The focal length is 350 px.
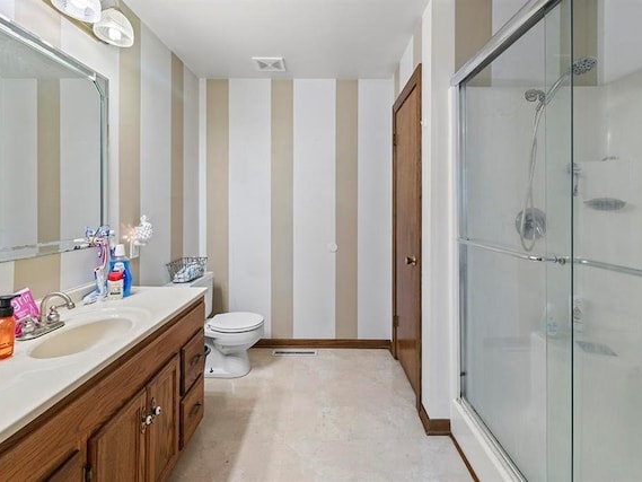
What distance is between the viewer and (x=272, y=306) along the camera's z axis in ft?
10.5

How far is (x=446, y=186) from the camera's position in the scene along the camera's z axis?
1951 mm

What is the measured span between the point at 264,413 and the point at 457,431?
1.09m

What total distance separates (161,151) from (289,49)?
3.84 feet

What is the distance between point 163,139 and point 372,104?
1762 mm

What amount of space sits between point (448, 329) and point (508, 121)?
43.0 inches

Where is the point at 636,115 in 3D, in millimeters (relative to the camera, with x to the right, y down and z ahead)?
(1088, -432, 1221)

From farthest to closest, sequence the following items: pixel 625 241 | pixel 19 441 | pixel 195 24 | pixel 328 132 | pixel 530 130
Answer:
pixel 328 132 → pixel 195 24 → pixel 530 130 → pixel 625 241 → pixel 19 441

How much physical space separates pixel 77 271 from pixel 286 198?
1786mm

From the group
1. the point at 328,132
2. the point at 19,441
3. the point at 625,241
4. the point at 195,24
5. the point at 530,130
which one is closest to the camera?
the point at 19,441

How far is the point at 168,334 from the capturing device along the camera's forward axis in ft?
4.68

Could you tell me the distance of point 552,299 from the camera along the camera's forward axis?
4.47 feet

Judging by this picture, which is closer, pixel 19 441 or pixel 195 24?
pixel 19 441

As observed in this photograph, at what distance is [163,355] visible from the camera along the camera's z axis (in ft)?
4.54

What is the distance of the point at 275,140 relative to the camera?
3135mm

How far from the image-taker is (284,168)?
3147 mm

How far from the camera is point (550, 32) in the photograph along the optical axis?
4.37 feet

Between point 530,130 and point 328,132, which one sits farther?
point 328,132

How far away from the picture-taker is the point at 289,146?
3137mm

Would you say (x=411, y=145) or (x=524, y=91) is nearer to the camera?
(x=524, y=91)

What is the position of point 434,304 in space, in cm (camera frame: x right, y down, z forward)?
(63, 35, 196)

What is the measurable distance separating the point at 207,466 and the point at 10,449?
1.18 metres

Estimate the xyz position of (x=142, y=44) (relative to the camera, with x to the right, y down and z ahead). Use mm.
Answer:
(-1108, -1220, 2206)
